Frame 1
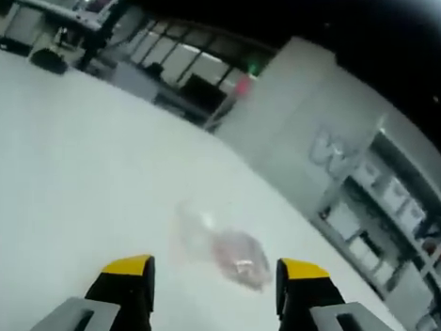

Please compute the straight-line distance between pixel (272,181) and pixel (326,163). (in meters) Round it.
approx. 0.7 m

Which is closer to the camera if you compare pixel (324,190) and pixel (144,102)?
pixel (144,102)

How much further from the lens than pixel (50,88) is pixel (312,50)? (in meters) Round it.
approx. 2.1 m

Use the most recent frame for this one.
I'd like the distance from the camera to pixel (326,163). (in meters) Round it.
approx. 2.3 m

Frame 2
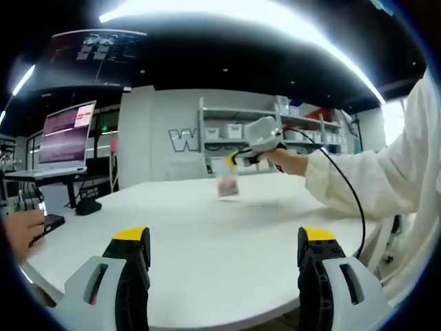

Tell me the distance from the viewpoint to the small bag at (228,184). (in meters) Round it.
approx. 0.5 m

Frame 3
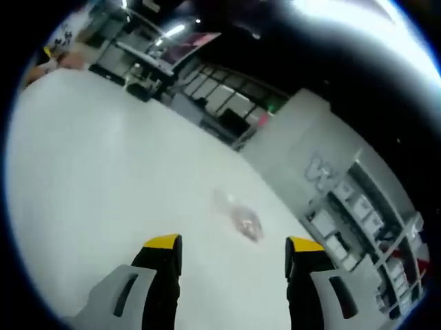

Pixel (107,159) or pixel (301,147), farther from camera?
pixel (301,147)

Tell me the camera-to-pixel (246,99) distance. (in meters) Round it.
approx. 3.6 m

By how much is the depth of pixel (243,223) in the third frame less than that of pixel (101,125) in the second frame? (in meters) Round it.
2.3 m

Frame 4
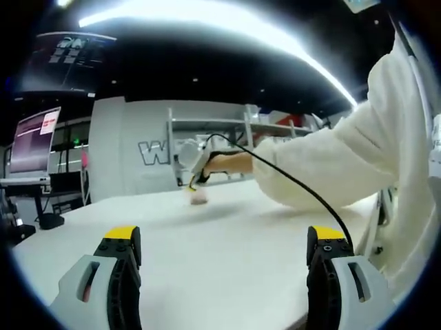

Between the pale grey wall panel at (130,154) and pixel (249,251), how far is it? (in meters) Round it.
approx. 2.9 m

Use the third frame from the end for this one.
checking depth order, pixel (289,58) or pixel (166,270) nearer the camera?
pixel (166,270)

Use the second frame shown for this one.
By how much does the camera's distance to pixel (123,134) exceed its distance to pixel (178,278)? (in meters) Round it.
approx. 2.2 m

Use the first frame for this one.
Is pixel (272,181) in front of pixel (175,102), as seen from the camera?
no

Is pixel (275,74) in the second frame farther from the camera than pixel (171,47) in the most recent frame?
yes

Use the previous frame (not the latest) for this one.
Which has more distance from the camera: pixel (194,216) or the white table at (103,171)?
pixel (194,216)

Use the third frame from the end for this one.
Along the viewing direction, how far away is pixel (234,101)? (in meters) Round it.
approx. 3.2 m

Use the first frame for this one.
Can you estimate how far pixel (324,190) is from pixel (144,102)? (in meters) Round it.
approx. 2.3 m

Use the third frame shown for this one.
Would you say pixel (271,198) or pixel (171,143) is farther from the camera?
pixel (271,198)

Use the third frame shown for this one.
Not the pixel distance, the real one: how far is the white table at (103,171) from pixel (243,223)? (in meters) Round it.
approx. 0.3 m

